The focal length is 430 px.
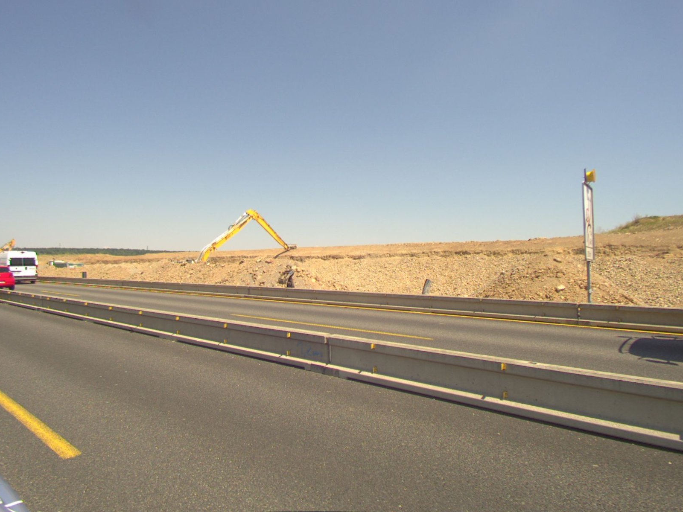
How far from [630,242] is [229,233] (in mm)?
39101

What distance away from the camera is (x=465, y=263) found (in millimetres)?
40601

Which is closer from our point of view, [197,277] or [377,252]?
[197,277]

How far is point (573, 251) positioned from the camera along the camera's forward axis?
36.4m

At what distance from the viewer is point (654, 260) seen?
3231 centimetres

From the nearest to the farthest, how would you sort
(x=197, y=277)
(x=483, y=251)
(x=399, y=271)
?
(x=197, y=277) < (x=483, y=251) < (x=399, y=271)

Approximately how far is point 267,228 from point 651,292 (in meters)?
40.3

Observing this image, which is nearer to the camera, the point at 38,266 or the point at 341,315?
the point at 341,315

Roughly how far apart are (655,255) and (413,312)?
2918cm

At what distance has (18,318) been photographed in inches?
449

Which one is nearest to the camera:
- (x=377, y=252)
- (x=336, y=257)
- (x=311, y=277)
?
(x=311, y=277)

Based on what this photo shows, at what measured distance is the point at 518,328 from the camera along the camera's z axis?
31.5 feet

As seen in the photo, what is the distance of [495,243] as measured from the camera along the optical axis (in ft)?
135

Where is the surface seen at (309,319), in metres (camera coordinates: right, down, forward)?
(-0.83, 1.59, 10.90)

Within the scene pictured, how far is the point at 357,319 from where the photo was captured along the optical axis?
1103 centimetres

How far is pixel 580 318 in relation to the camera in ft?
33.4

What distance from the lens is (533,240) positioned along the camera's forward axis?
39.3 meters

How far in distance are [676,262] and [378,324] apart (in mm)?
30999

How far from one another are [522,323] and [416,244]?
3689cm

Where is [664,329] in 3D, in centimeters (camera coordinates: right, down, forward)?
(658, 145, 912)

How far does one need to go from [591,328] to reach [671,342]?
180 centimetres

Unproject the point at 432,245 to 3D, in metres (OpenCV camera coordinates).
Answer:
(9.50, -1.06, 45.26)

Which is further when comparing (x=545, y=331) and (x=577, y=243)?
(x=577, y=243)
